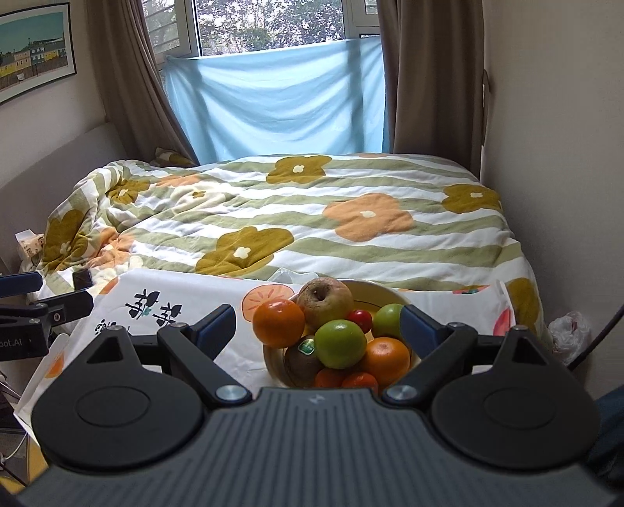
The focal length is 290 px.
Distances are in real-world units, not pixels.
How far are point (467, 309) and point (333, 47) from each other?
1482mm

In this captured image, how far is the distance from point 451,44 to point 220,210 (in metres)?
1.320

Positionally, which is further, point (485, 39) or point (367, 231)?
point (485, 39)

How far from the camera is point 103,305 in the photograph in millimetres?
449

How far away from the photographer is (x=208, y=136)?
5.533 ft

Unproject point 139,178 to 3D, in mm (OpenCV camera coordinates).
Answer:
(-950, -328, 1347)

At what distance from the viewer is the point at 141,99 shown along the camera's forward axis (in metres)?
1.440

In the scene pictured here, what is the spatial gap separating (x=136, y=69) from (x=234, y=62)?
0.629m

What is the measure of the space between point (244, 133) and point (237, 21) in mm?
713

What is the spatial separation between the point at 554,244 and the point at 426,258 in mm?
492

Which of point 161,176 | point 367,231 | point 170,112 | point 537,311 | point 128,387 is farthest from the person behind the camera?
point 170,112

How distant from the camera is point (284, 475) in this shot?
0.035 metres

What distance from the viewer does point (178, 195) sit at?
1.185m

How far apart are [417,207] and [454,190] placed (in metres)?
0.201

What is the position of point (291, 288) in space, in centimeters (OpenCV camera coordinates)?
(-3.8, 8.0, 46.6)

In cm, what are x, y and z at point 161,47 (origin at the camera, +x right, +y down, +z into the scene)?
(-96.8, -121.0, 134.5)

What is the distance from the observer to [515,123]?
909mm

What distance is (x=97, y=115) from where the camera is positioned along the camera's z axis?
1.353 m

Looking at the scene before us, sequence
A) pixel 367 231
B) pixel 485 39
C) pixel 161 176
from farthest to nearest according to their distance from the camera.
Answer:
pixel 161 176, pixel 485 39, pixel 367 231

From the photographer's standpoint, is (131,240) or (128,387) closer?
(128,387)

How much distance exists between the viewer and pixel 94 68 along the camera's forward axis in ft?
3.995

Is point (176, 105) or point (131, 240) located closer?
point (131, 240)

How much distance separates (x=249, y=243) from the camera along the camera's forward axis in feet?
2.915
